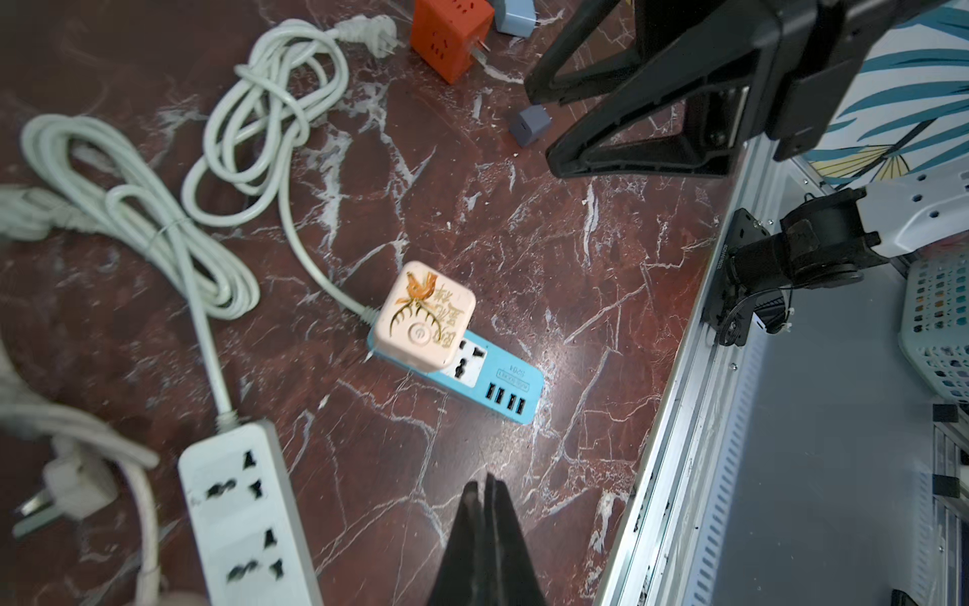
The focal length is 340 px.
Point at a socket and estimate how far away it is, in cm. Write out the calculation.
Pixel: (492, 380)
Opposite edges: (451, 390), (478, 335)
Size in the image = √((478 − 451)² + (390 − 335)²) = 61 px
Real size ≈ 5.1 cm
Distance from the camera = focal length × real size / size in the image = 340 × 5.1 / 61 = 28.4 cm
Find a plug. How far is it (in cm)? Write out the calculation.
Pixel: (429, 306)
Opposite edges: (385, 301), (462, 337)
Size in the image = √((462 − 385)² + (337 − 301)²) = 85 px
Real size ≈ 5.6 cm
Distance from the camera = focal length × real size / size in the image = 340 × 5.6 / 85 = 22.4 cm
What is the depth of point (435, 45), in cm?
35.7
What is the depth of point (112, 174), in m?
0.26
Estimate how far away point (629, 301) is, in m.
0.41
